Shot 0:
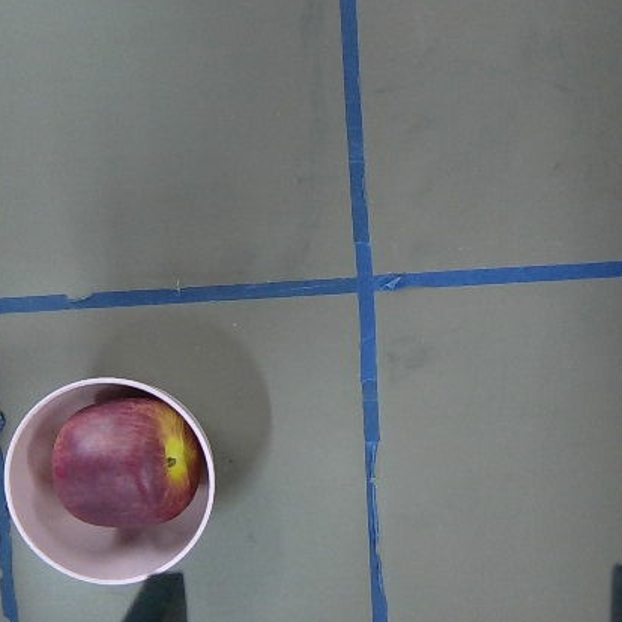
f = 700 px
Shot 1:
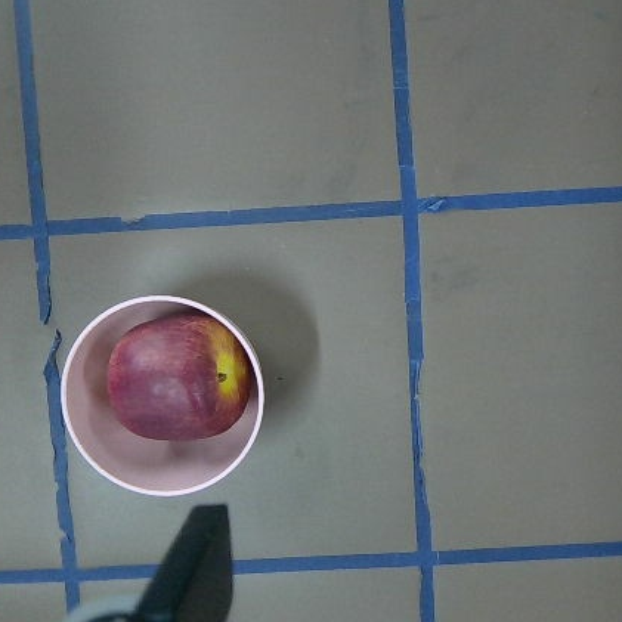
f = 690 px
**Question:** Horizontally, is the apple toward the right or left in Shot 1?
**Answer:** Left.

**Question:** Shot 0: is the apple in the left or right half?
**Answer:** Left.

